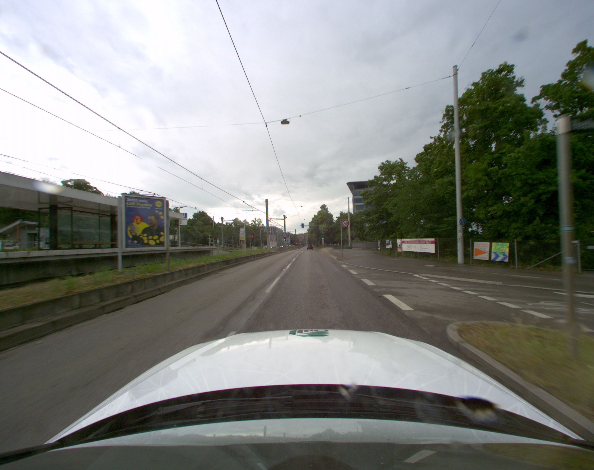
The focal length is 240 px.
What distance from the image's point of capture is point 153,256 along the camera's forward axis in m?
16.8

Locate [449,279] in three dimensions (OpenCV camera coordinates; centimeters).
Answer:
(626, 178, 953)

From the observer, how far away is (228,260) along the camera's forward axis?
14.7 meters

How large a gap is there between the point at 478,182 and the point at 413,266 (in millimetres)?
5923

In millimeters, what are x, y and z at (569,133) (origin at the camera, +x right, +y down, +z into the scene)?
(3122, -1140, 2644)

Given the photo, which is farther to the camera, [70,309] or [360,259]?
[360,259]

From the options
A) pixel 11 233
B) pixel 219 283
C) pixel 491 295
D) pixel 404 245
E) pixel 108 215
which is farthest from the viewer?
pixel 11 233

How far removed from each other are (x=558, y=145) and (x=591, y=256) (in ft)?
110

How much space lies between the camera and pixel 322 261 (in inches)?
704

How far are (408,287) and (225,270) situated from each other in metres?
9.28

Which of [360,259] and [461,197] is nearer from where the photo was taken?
[461,197]

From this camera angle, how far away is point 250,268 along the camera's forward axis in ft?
44.8

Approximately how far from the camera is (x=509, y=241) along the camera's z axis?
1258 centimetres

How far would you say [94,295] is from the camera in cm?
567

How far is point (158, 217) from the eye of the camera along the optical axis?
8.83 meters

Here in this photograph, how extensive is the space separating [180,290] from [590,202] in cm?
1970

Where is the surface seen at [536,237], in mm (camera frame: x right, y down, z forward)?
(12456, 142, 11961)

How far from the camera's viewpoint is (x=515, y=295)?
6.58 meters

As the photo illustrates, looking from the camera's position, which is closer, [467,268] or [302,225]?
[467,268]

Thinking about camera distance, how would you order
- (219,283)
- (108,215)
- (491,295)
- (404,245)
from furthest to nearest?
(404,245) > (108,215) > (219,283) > (491,295)

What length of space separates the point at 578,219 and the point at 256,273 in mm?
16426

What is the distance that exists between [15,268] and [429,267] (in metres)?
17.8

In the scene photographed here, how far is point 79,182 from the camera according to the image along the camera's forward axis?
3921 cm
